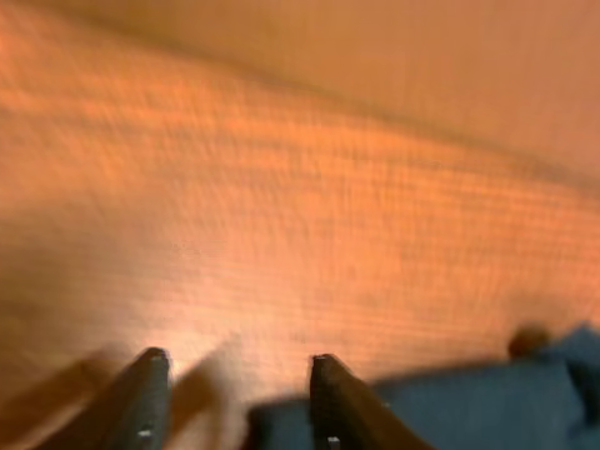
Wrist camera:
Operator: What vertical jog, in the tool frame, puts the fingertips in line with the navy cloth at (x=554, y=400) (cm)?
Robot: down 7.3
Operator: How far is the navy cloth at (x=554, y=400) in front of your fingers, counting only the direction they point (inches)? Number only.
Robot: 2.1
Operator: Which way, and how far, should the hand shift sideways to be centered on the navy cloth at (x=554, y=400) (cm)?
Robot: right 13.6
